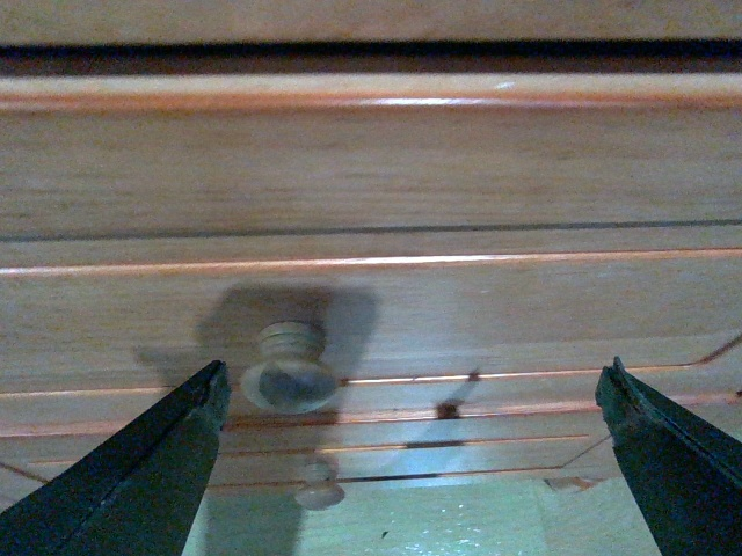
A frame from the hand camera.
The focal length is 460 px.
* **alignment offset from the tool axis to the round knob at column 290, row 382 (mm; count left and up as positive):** 27, -4
